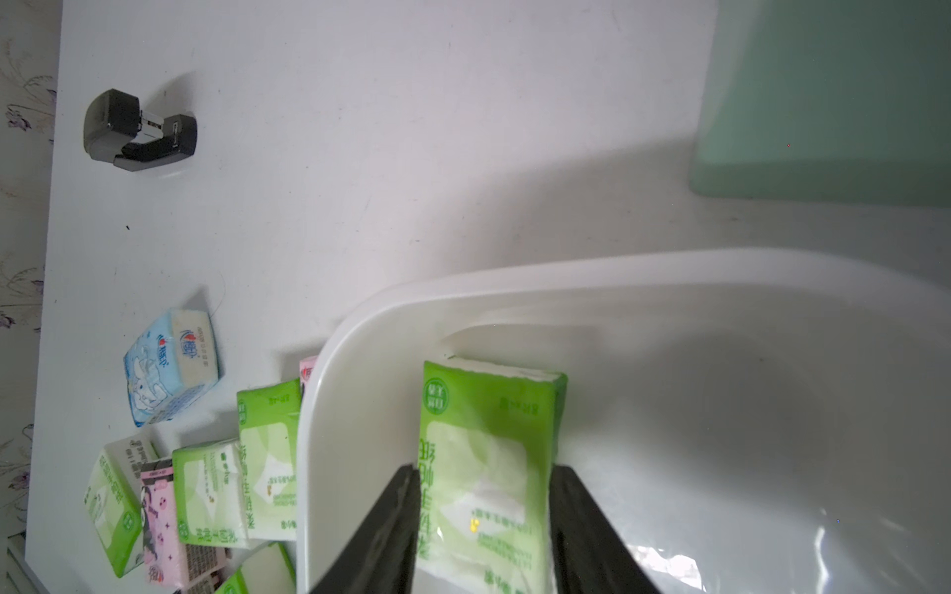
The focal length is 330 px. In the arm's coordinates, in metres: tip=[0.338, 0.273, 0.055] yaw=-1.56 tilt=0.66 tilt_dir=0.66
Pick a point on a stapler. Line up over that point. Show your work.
Stapler: at (130, 139)
Where the gripper would land: (485, 476)
Gap right in the picture ≈ -0.275 m
Gap up in the picture ≈ 0.157 m
Picture right, in the arm's axes = (cos(yaw), sin(yaw)) = (cos(-1.56), sin(-1.56)) = (0.011, -1.000)
Picture up, in the arm's axes = (-sin(yaw), cos(yaw)) = (1.000, 0.011)
Move = gap right · picture right + gap up · picture up = -0.275 · (0.011, -1.000) + 0.157 · (1.000, 0.011) = (0.154, 0.277) m
New position = tip + move = (0.338, 0.273) + (0.154, 0.277) = (0.492, 0.550) m
Distance to move = √(0.154² + 0.277²) = 0.317 m
Lined up before the move (within 0.02 m)? 0.317 ≥ 0.02, so no
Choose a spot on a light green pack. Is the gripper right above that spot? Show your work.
Light green pack: at (269, 407)
Where the gripper would land: (485, 476)
Gap right in the picture ≈ -0.126 m
Gap up in the picture ≈ 0.000 m
Picture right, in the arm's axes = (cos(yaw), sin(yaw)) = (cos(-1.56), sin(-1.56)) = (0.011, -1.000)
Picture up, in the arm's axes = (-sin(yaw), cos(yaw)) = (1.000, 0.011)
Move = gap right · picture right + gap up · picture up = -0.126 · (0.011, -1.000) + 0.000 · (1.000, 0.011) = (-0.001, 0.126) m
New position = tip + move = (0.338, 0.273) + (-0.001, 0.126) = (0.337, 0.399) m
Distance to move = √((-0.001)² + 0.126²) = 0.126 m
Lined up (within 0.02 m)? 0.126 ≥ 0.02, so no
